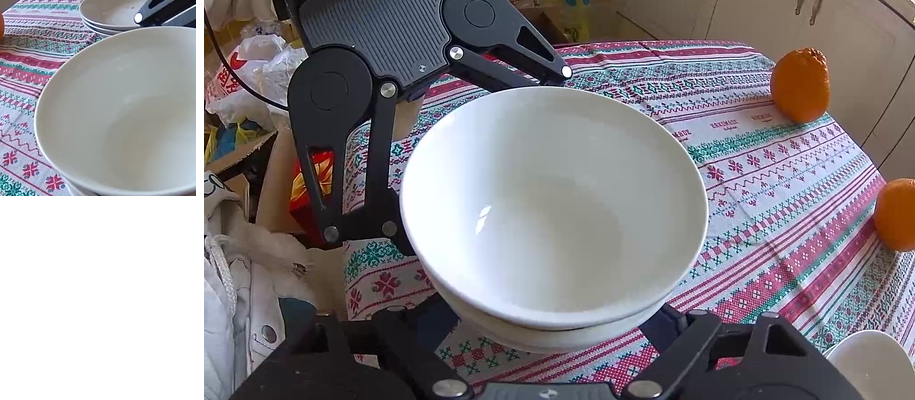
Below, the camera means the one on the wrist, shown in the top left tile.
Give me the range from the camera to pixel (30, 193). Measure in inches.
7.7 inches
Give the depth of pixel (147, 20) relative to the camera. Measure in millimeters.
184 millimeters
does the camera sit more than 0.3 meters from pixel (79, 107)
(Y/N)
N
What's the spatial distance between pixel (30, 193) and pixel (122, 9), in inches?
11.3 inches
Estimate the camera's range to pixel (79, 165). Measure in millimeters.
117 millimeters
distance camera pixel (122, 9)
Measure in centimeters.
38.0 centimeters
